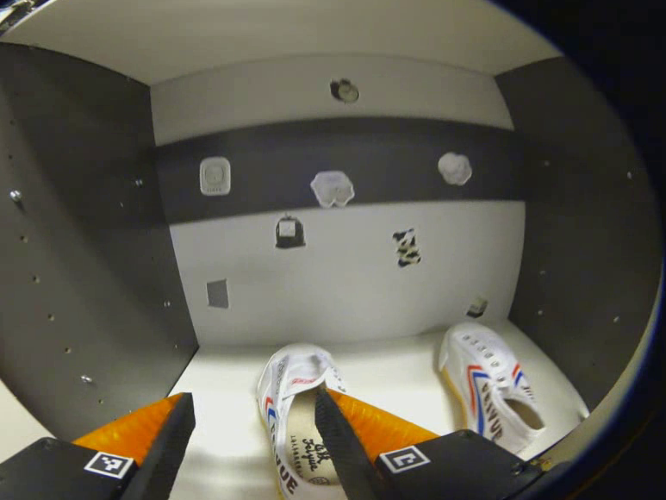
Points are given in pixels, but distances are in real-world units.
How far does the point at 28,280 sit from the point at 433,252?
0.397 m

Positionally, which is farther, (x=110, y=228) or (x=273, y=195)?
(x=273, y=195)

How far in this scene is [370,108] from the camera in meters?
0.282

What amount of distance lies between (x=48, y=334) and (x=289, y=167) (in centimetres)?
28.7

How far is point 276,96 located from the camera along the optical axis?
0.266 metres

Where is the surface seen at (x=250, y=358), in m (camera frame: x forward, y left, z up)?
(0.327, 0.103, -0.164)

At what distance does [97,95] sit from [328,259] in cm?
32.4

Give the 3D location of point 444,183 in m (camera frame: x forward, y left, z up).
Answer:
(0.313, -0.142, 0.092)

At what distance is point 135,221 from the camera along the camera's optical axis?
0.728 ft

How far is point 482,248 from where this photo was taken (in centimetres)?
34.3

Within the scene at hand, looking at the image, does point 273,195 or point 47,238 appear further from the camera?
point 273,195

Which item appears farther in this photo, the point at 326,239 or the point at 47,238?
the point at 326,239

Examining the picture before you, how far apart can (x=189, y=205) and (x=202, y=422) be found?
280mm

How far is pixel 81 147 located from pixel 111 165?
44mm

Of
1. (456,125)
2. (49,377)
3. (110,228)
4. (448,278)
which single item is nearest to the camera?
(49,377)

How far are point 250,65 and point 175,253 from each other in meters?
0.287

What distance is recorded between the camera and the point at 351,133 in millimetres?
288

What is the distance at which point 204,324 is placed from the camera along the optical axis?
1.086 ft

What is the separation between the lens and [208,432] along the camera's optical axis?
19.3 centimetres

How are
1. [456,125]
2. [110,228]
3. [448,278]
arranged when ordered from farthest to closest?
[448,278]
[456,125]
[110,228]

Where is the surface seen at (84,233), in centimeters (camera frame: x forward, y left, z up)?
(14.7, 18.6, 1.9)

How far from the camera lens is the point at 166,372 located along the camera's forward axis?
0.240 m

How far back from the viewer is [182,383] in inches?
10.25
